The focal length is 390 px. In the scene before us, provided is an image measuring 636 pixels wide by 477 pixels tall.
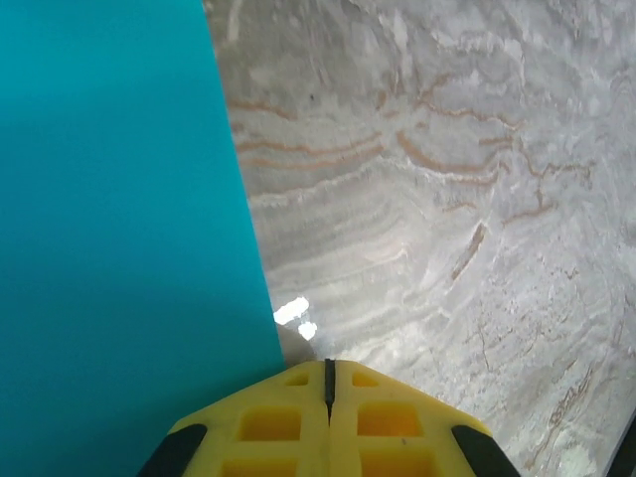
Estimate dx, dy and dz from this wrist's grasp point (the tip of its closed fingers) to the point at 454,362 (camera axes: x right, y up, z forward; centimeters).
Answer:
(4.3, -0.7, 3.8)

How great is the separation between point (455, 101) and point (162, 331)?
104 mm

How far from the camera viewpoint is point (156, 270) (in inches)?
2.71

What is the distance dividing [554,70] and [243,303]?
15.8cm

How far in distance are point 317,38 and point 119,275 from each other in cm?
6.5

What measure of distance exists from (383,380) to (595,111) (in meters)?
0.185

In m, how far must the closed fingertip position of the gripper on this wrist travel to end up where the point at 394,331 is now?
0.027

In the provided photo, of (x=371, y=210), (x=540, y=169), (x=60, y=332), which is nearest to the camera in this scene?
(x=60, y=332)

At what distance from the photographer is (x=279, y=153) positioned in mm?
84

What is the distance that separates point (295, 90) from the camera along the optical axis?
85 mm

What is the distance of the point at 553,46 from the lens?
0.510ft

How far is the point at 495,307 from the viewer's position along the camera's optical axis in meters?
0.144

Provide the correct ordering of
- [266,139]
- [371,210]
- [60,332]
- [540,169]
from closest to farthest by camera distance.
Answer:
[60,332] < [266,139] < [371,210] < [540,169]

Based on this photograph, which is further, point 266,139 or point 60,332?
point 266,139

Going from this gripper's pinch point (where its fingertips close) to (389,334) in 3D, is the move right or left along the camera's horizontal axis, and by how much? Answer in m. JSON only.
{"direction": "right", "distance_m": 0.017}

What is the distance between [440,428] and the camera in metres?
0.061

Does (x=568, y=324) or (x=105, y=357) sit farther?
(x=568, y=324)

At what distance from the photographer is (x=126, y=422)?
0.229ft

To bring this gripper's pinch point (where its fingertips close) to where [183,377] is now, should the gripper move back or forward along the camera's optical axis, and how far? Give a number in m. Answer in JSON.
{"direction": "back", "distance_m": 0.019}

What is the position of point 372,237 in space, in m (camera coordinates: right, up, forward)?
(0.013, 0.001, 0.103)

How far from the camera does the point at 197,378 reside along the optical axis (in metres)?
0.076

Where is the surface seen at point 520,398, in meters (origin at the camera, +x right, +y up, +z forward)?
(0.083, -0.067, 0.163)

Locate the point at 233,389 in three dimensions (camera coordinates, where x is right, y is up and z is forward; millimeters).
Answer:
(-19, -31, 81)

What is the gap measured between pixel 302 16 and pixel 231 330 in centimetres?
6.9

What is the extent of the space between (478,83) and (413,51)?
0.032 m

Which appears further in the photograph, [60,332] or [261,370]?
[261,370]

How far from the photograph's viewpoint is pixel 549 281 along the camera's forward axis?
17.1cm
